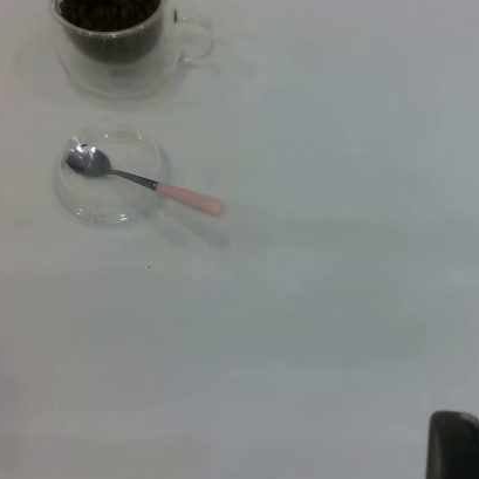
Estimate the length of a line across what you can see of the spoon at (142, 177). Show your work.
Physical span ≈ 12.6 cm
Endpoints: (67, 154), (221, 202)
Apparent span = sqrt((221 - 67)^2 + (202 - 154)^2) = 161 px
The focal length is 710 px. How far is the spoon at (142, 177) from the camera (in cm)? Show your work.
Distance = focal length * physical span / apparent span = 710 * 12.6 / 161 = 55.6 cm
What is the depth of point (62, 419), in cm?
46.0
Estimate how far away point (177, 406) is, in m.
0.47
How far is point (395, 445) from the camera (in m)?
0.46
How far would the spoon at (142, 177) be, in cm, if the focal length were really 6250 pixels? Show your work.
Distance = focal length * physical span / apparent span = 6250 * 12.6 / 161 = 489.1 cm
